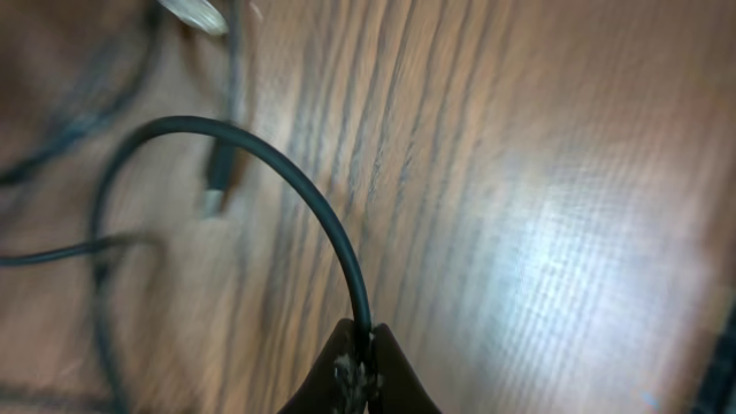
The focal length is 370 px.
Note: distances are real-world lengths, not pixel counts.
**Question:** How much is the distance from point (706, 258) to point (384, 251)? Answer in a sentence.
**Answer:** I get 14.2 centimetres.

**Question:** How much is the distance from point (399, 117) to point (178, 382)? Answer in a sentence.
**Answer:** I get 14.0 centimetres.

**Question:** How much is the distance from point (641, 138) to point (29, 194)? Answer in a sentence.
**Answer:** I get 24.9 centimetres.

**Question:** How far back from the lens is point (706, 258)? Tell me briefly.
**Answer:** Around 16.2 centimetres.

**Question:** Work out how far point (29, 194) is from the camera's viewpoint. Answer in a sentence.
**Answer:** It's roughly 14.4 centimetres from the lens.

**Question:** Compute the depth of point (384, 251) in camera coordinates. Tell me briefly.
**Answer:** About 15.3 centimetres.

